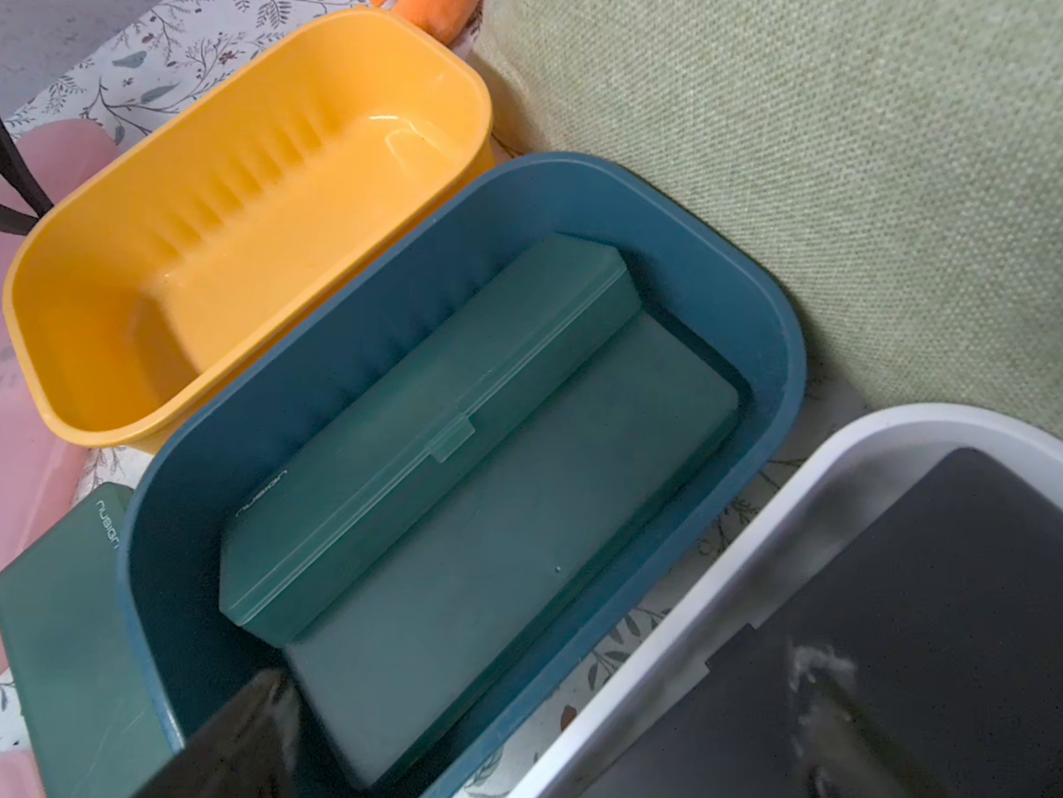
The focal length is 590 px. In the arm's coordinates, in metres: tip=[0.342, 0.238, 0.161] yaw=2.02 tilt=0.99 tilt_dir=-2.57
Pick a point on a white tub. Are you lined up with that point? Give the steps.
White tub: at (618, 707)
Going straight down, the gripper lands at: (598, 719)
Error right in the image ~ 0.006 m
Error up in the image ~ 0.003 m
Image right, in the arm's axes = (cos(yaw), sin(yaw)) = (cos(2.02), sin(2.02)) = (-0.434, 0.901)
Image up, in the arm's axes = (-sin(yaw), cos(yaw)) = (-0.901, -0.434)
Move = error right * image right + error up * image up = 0.006 * (-0.434, 0.901) + 0.003 * (-0.901, -0.434) = (-0.005, 0.004) m
Target = tip + move = (0.342, 0.238) + (-0.005, 0.004) = (0.337, 0.242) m
Distance to move = sqrt((-0.005)**2 + 0.004**2) = 0.006 m
Lined up (within 0.02 m)? 0.006 < 0.02, so yes
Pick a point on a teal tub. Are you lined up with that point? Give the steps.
Teal tub: at (750, 277)
Going straight down, the gripper lands at: (598, 719)
Error right in the image ~ 0.061 m
Error up in the image ~ 0.131 m
Image right, in the arm's axes = (cos(yaw), sin(yaw)) = (cos(2.02), sin(2.02)) = (-0.434, 0.901)
Image up, in the arm's axes = (-sin(yaw), cos(yaw)) = (-0.901, -0.434)
Move = error right * image right + error up * image up = 0.061 * (-0.434, 0.901) + 0.131 * (-0.901, -0.434) = (-0.145, -0.002) m
Target = tip + move = (0.342, 0.238) + (-0.145, -0.002) = (0.197, 0.236) m
Distance to move = sqrt((-0.145)**2 + (-0.002)**2) = 0.145 m
Lined up (within 0.02 m)? 0.145 >= 0.02, so no
